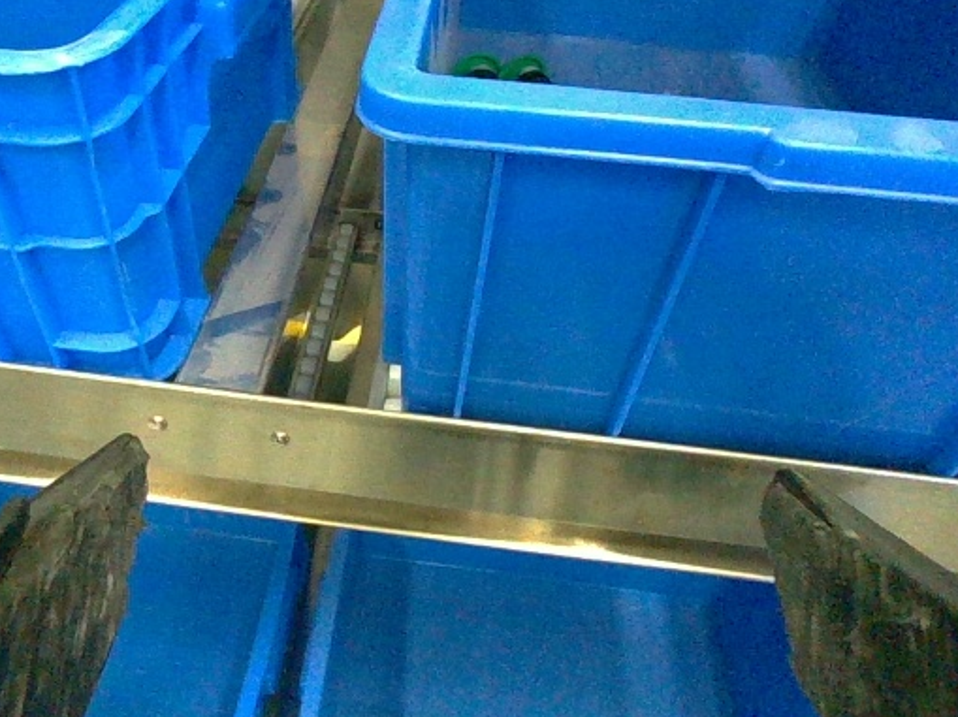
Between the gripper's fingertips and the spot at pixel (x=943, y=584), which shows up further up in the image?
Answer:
the gripper's fingertips
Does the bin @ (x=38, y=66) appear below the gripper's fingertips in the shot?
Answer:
no
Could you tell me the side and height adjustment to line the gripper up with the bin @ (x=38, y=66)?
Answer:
left: 12 centimeters and up: 2 centimeters
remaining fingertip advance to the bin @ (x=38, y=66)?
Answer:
17 centimeters
